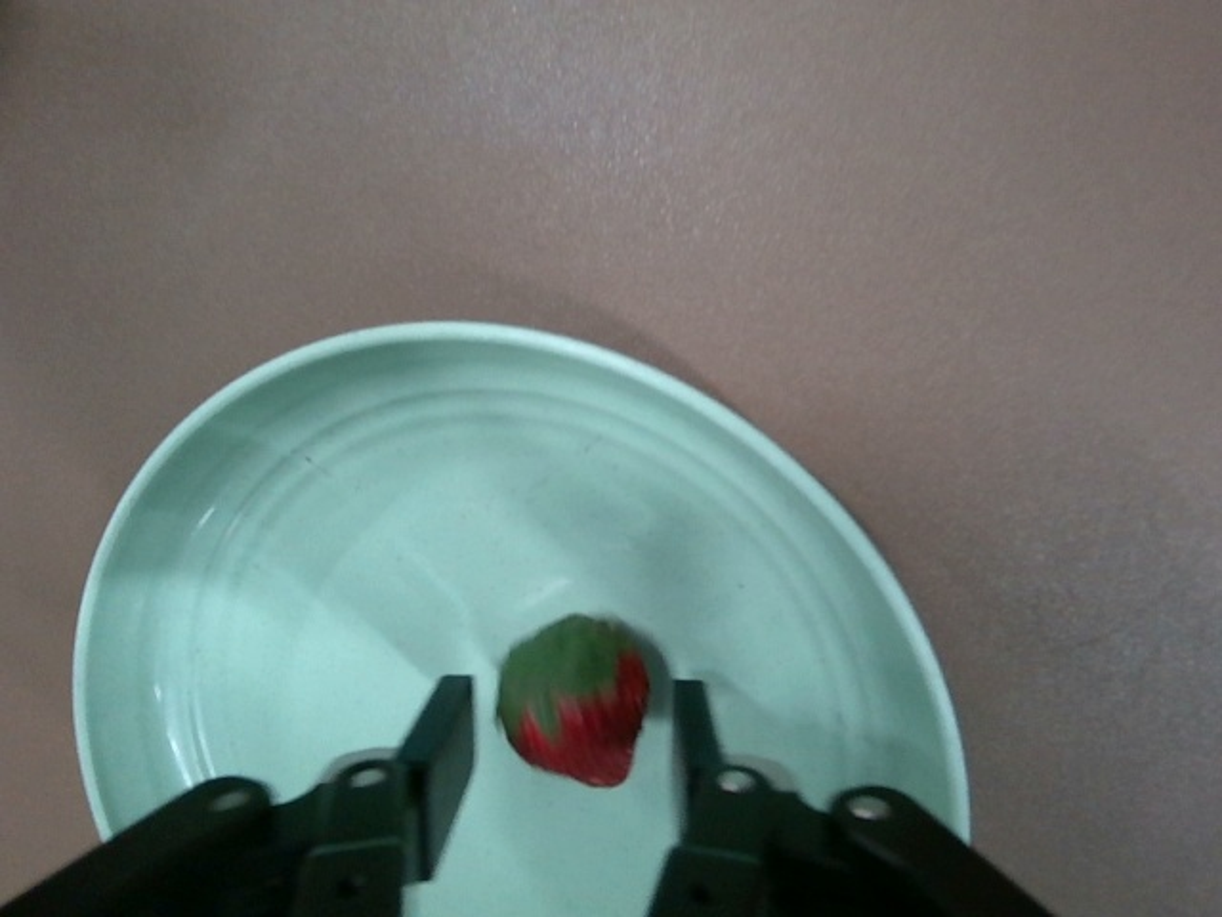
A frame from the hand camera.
[request] For a narrow frame that holds only half the photo, left or right, which half should go in so the part of the pale mint-green plate at <396, 497> is excluded?
[reply] right
[request] Suppose the photo fades out column by column, beginning on the left. Is the pale mint-green plate at <396, 497> gone before the middle of the picture?
[reply] yes
